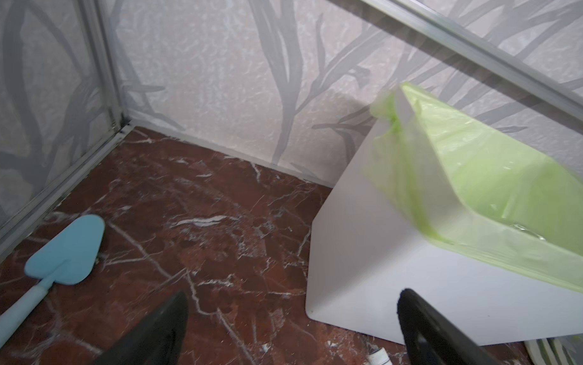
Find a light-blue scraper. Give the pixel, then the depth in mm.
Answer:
(66, 252), 304 mm

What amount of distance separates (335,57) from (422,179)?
0.328m

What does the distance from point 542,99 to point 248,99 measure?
0.596m

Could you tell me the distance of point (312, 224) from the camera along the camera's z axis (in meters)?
0.487

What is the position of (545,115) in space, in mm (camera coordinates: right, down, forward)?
(562, -137, 464)

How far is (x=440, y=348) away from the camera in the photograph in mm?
68

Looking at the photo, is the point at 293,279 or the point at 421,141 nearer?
the point at 421,141

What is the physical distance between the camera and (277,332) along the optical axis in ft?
1.120

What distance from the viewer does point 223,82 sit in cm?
46.4

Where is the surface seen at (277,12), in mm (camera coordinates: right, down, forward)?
(-24, -280, 375)

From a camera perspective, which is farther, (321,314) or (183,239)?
(183,239)

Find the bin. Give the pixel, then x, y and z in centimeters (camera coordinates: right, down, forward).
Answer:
[369,255], at (8.8, 7.6, 23.8)

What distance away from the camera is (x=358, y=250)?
0.864ft

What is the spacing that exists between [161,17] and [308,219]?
469 mm

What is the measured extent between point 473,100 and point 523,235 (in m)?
0.432

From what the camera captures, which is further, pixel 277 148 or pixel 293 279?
pixel 277 148

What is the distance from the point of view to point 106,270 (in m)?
0.318

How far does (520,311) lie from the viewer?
0.750 feet

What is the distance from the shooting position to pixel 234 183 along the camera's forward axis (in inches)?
19.50
